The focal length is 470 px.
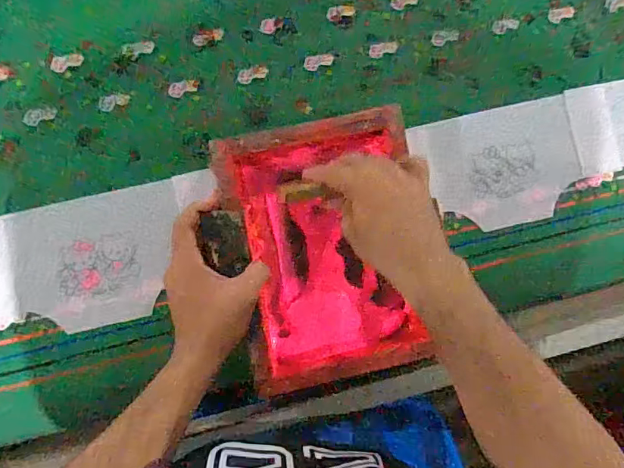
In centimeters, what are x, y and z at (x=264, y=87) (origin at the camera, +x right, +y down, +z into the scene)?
(-5.5, -17.0, 54.8)

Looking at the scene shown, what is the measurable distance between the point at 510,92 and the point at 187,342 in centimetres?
47.9

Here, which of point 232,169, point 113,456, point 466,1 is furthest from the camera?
point 466,1

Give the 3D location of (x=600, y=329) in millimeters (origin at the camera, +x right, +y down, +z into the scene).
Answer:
(349, 116, 572)

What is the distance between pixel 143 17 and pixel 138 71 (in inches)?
2.46

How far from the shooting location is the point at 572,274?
568 mm

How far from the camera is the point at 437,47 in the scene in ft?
1.880

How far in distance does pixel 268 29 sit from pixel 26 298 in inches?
15.77

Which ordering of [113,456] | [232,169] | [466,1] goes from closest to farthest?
[113,456]
[232,169]
[466,1]

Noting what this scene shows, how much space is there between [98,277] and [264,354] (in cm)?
20.2

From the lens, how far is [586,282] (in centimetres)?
56.2

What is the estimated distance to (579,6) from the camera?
0.600m

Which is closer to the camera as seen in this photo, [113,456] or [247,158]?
[113,456]

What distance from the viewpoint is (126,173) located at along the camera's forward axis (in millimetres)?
531

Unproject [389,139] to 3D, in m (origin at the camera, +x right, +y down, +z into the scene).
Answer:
(0.084, -0.102, 0.513)

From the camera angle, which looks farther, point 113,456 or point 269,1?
point 269,1

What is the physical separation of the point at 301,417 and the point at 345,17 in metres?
0.452

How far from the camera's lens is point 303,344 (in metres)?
0.531

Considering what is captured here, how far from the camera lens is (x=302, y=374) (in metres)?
0.507

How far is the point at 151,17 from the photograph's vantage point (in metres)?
0.533

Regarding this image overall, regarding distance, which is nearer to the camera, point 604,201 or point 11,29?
point 11,29

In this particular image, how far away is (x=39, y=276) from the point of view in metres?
0.509

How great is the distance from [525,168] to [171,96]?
1.403 ft
